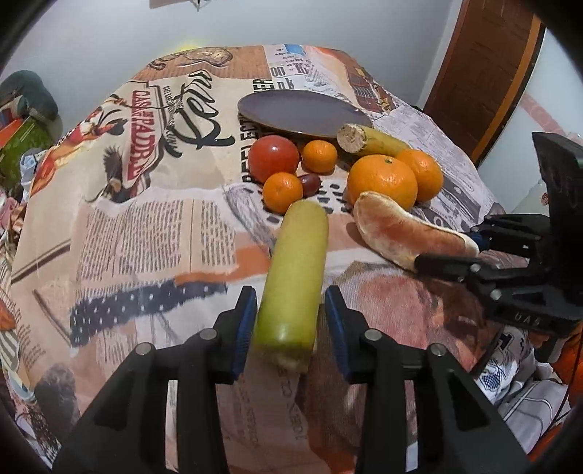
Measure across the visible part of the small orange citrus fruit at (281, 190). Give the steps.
Physical size ≈ 3.5 cm
Opposite edges: (265, 205), (297, 177)
Size in pixels = sqrt((297 - 265)^2 + (205 - 177)^2) = 43 px
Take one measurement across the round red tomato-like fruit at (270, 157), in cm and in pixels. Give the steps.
Physical size ≈ 4.8 cm
Opposite edges: (248, 164), (298, 150)
Size in pixels = sqrt((298 - 248)^2 + (164 - 150)^2) = 52 px
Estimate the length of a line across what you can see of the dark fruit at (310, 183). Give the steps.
Physical size ≈ 2.1 cm
Opposite edges: (308, 174), (313, 195)
Size in pixels = sqrt((313 - 308)^2 + (195 - 174)^2) = 22 px
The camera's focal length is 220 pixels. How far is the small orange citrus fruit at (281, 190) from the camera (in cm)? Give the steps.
Distance = focal length * physical size / size in pixels = 220 * 3.5 / 43 = 17.9 cm
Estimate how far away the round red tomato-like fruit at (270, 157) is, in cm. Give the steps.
Distance = focal length * physical size / size in pixels = 220 * 4.8 / 52 = 20.3 cm
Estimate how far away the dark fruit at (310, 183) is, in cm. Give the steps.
Distance = focal length * physical size / size in pixels = 220 * 2.1 / 22 = 21.0 cm
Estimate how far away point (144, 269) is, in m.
0.145
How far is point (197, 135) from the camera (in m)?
0.245
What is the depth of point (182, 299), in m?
0.138
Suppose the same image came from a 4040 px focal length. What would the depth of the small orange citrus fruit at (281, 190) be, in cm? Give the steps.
Distance = focal length * physical size / size in pixels = 4040 * 3.5 / 43 = 328.8 cm
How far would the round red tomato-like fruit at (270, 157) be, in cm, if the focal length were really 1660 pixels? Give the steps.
Distance = focal length * physical size / size in pixels = 1660 * 4.8 / 52 = 153.2 cm
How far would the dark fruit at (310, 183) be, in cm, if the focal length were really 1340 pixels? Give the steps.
Distance = focal length * physical size / size in pixels = 1340 * 2.1 / 22 = 127.9 cm
